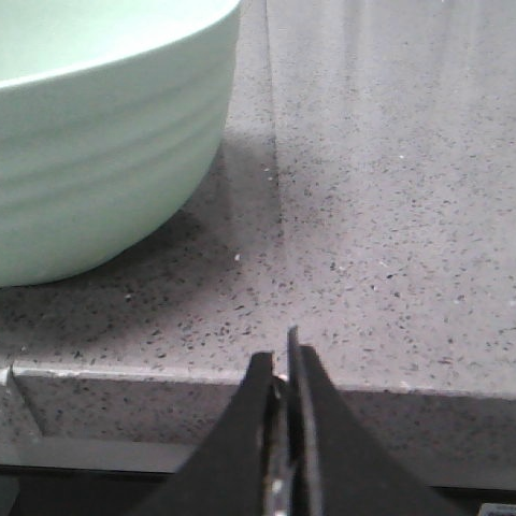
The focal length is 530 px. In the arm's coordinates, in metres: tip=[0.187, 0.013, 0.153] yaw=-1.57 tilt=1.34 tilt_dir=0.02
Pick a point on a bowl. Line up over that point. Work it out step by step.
Bowl: pixel (81, 110)
Spot straight below the gripper: (301, 508)
Offset right in the image: about -0.051 m
Offset up in the image: about 0.060 m
Image right, in the arm's axes = (cos(yaw), sin(yaw)) = (cos(-1.57), sin(-1.57)) = (0.001, -1.000)
Image up, in the arm's axes = (-sin(yaw), cos(yaw)) = (1.000, 0.001)
Move = offset right * image right + offset up * image up = -0.051 * (0.001, -1.000) + 0.060 * (1.000, 0.001) = (0.060, 0.051) m
New position = tip + move = (0.187, 0.013) + (0.060, 0.051) = (0.247, 0.064) m
Distance to move = sqrt(0.060^2 + 0.051^2) = 0.079 m
Already lined up (within 0.02 m)? 0.079 >= 0.02, so no
